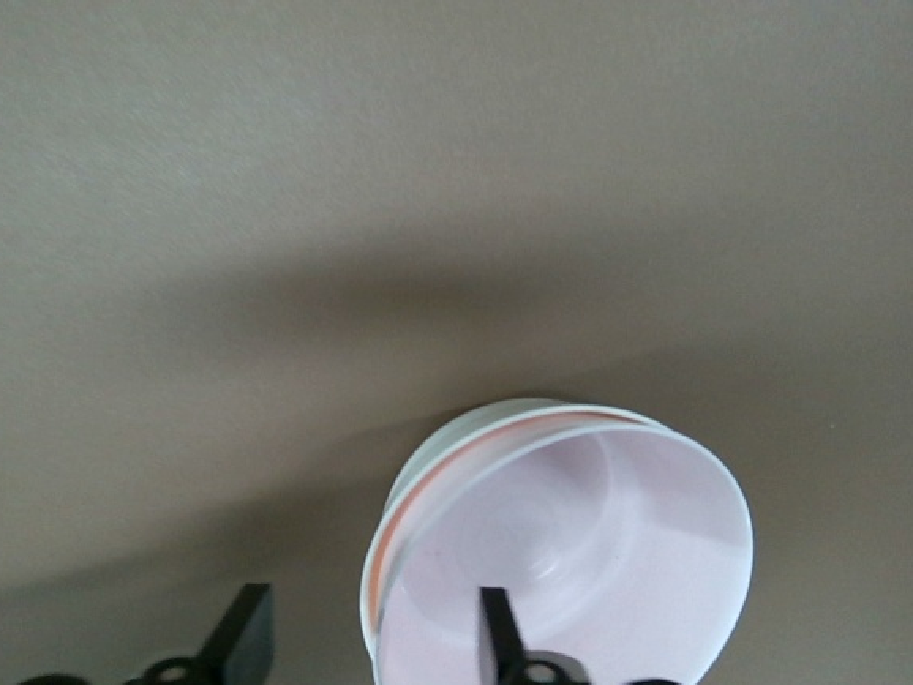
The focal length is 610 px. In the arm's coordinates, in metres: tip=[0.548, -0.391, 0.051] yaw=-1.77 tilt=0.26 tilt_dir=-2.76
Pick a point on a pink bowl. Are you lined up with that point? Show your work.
Pink bowl: pixel (582, 586)
Spot straight below the gripper: (371, 598)
Gap right in the picture: about 0.077 m
Gap up in the picture: about -0.026 m
Picture right, in the arm's axes = (cos(yaw), sin(yaw)) = (cos(-1.77), sin(-1.77)) = (-0.198, -0.980)
Picture up, in the arm's axes = (-sin(yaw), cos(yaw)) = (0.980, -0.198)
Move = gap right * picture right + gap up * picture up = 0.077 * (-0.198, -0.980) + (-0.026) * (0.980, -0.198) = (-0.041, -0.070) m
Target = tip + move = (0.548, -0.391) + (-0.041, -0.070) = (0.507, -0.461) m
Distance to move = sqrt((-0.041)^2 + (-0.070)^2) = 0.081 m
Lined up (within 0.02 m)? 0.081 >= 0.02, so no
